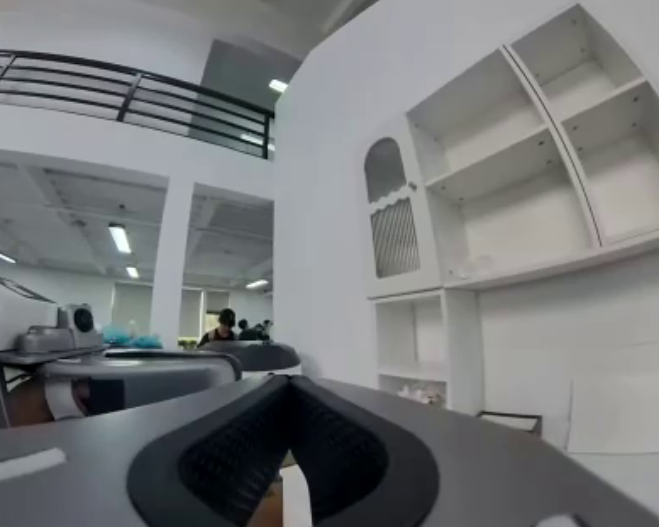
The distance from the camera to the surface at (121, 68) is 1.73m.
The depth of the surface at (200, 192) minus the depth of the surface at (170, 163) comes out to 0.28m.
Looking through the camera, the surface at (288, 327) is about 1.88m away.
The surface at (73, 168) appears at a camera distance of 1.40m.
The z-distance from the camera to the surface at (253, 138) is 2.63m.
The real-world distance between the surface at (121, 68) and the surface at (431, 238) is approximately 3.33m.
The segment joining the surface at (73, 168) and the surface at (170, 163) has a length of 0.86m.
